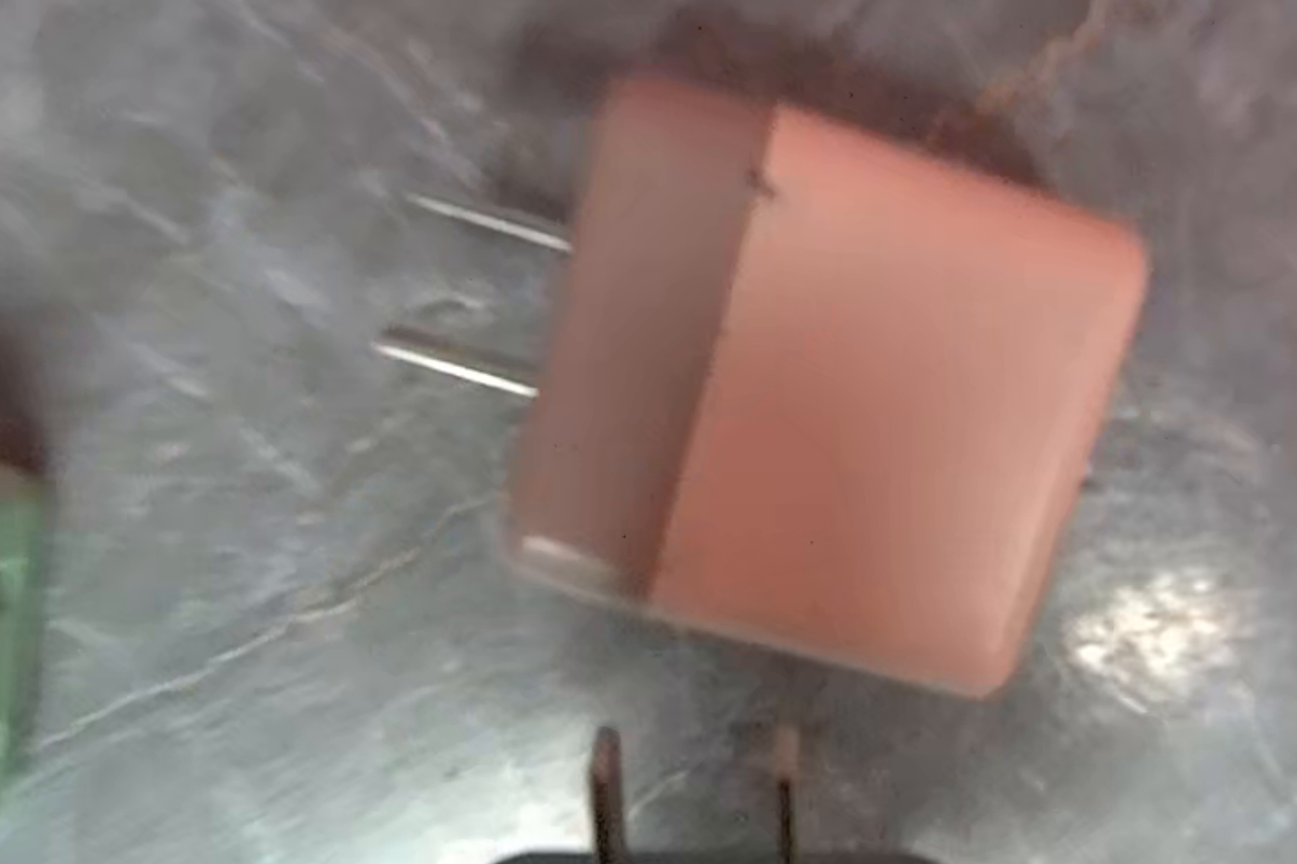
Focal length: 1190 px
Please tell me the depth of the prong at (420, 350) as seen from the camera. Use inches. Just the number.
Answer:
4.9
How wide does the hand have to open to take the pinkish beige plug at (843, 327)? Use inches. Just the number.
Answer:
1.8
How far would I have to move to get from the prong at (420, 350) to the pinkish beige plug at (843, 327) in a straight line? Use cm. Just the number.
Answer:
5.0
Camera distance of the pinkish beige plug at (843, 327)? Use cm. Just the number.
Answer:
9.4
